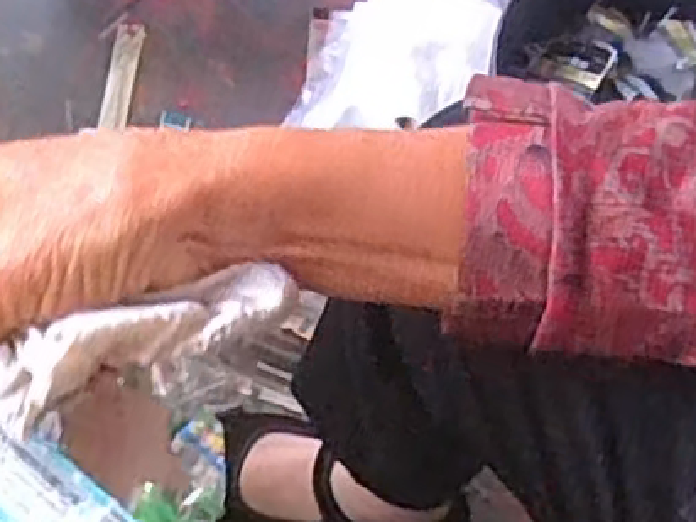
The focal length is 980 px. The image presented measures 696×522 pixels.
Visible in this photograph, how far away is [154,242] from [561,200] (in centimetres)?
12.5

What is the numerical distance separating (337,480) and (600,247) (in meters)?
0.392

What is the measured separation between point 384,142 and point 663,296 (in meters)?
0.102

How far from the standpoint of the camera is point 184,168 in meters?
0.273

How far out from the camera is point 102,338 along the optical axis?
260 mm

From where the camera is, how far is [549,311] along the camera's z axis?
318 mm

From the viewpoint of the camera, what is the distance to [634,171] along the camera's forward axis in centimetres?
31.0

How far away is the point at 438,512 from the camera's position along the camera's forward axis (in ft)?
2.152

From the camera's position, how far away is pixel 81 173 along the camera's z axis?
0.271 meters

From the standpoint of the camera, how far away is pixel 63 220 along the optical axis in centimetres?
26.6

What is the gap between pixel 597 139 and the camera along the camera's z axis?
0.312m

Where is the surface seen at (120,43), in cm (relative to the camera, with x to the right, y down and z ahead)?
(-22.5, -21.6, 95.1)

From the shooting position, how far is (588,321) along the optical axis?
323 mm

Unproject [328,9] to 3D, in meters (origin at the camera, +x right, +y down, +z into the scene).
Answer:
(-0.020, -0.261, 0.997)

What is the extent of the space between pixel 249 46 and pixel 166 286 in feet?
2.375

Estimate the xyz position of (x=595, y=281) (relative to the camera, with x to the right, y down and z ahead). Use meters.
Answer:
(0.078, 0.006, 0.313)

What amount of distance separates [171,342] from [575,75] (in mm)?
671

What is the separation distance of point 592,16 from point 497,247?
0.699m
